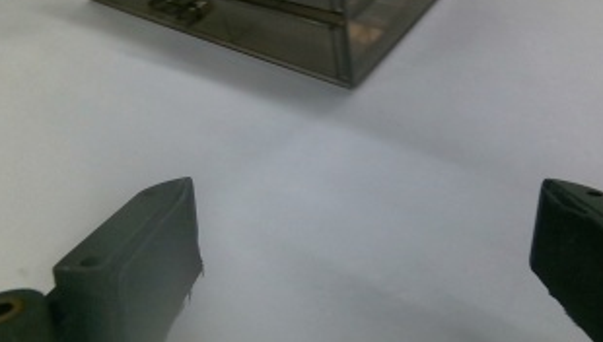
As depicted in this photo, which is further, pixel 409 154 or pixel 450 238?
pixel 409 154

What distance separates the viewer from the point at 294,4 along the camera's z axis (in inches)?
7.12

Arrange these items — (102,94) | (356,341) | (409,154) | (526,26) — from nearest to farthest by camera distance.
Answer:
(356,341) < (409,154) < (526,26) < (102,94)

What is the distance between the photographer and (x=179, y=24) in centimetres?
25.4

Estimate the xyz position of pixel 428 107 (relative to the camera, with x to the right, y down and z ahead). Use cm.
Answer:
(5.5, -2.7, 18.0)

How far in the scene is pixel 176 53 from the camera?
0.802 ft

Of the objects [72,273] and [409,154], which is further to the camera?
[409,154]

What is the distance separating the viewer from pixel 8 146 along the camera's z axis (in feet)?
0.720

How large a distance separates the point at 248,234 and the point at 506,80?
129 mm

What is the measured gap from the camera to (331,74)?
197 millimetres

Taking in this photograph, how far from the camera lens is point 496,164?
15.5cm

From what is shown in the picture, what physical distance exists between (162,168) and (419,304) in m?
0.121

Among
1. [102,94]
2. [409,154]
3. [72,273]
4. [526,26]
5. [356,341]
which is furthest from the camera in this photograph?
[102,94]

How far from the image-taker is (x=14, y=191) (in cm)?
19.8

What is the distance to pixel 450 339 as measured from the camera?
0.121 meters

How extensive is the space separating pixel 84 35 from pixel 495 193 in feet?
0.861

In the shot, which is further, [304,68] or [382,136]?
[304,68]

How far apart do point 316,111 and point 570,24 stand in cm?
13.1

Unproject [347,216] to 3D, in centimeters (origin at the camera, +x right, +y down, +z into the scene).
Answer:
(1.7, 1.7, 15.4)

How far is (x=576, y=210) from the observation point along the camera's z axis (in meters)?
0.076

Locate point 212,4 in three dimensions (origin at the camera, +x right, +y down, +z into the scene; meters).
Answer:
(-0.045, -0.085, 0.219)

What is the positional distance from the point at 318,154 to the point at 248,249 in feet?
0.161

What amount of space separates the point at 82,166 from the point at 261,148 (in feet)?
0.279
